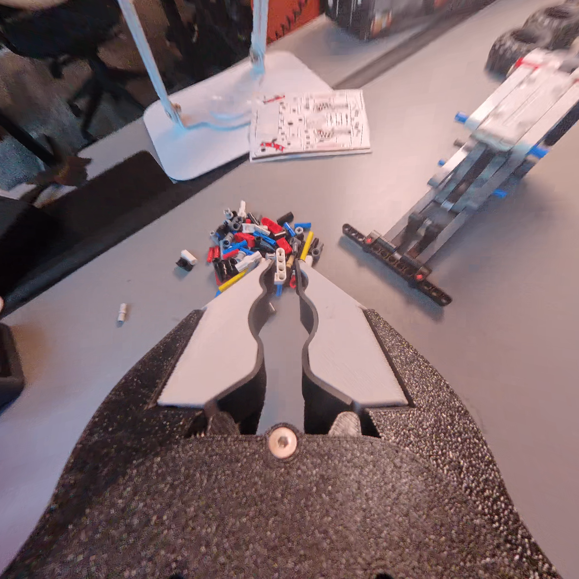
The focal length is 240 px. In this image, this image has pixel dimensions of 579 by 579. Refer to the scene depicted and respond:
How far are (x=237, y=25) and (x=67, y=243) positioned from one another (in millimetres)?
2253

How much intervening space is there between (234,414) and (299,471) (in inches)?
1.06

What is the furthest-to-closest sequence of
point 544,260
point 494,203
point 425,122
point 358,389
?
1. point 425,122
2. point 494,203
3. point 544,260
4. point 358,389

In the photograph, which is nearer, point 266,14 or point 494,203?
point 494,203

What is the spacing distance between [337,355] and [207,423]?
42 millimetres

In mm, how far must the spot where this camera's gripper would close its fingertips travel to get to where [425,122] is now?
252

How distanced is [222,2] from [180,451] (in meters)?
2.498

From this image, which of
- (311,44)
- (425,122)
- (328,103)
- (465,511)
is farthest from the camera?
(311,44)

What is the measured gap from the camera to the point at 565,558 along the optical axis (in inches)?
5.10

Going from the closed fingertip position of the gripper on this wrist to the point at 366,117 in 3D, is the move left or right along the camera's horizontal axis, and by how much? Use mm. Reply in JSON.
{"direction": "right", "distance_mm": 89}

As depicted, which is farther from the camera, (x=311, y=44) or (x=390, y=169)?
(x=311, y=44)

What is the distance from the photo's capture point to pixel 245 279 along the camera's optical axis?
0.115m

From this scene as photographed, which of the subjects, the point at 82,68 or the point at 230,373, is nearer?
the point at 230,373

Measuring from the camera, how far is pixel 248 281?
0.113m

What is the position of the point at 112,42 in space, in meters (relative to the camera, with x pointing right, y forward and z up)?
(-1.443, 1.978, 2.010)

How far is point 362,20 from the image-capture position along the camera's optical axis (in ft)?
1.049

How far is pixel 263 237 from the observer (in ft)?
0.728

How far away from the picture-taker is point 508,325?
177 mm

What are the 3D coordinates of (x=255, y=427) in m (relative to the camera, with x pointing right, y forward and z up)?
(-0.024, 0.171, -0.097)

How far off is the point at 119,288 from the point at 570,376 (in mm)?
359

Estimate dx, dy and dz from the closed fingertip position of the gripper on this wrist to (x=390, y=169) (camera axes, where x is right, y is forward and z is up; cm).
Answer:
(10.2, 9.4, 10.8)

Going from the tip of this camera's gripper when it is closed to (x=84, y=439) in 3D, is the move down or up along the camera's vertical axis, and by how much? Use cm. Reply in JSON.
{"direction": "down", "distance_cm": 5.0}

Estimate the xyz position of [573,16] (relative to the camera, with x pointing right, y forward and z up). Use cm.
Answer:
(31.1, 26.7, 29.9)

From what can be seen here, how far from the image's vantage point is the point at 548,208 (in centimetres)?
20.9

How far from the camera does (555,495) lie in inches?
5.48

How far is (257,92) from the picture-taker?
12.30 inches

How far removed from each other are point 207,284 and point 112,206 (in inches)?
6.42
